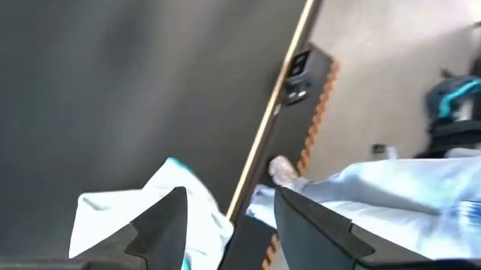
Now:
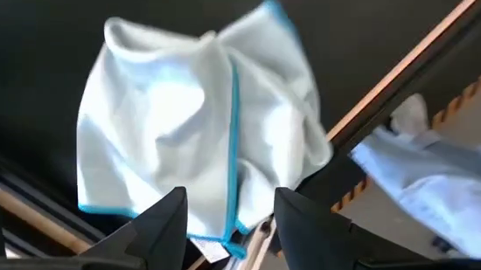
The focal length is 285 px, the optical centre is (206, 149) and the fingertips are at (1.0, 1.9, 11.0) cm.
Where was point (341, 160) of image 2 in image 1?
[242, 220]
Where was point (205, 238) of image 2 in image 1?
out of view
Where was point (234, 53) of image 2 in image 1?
[160, 190]
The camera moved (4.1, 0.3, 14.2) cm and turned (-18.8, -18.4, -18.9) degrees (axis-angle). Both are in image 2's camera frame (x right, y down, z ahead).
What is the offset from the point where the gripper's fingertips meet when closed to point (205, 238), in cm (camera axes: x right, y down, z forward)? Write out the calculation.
Same point in image 1: out of view, so can't triangulate
Depth by eye ~ 23.1 cm
Right of the camera = (x - centre x) * depth / focal length = (205 - 206) * 23.1 / 285 = -0.1 cm
Down from the camera = (y - centre y) * depth / focal length = (238 - 149) * 23.1 / 285 = 7.2 cm
From the fingertips = (right, down, depth) - fingertips = (-0.1, 7.2, 23.1) - (1.0, 1.9, 11.0) = (-1.1, 5.3, 12.1) cm
Between the fingers? no
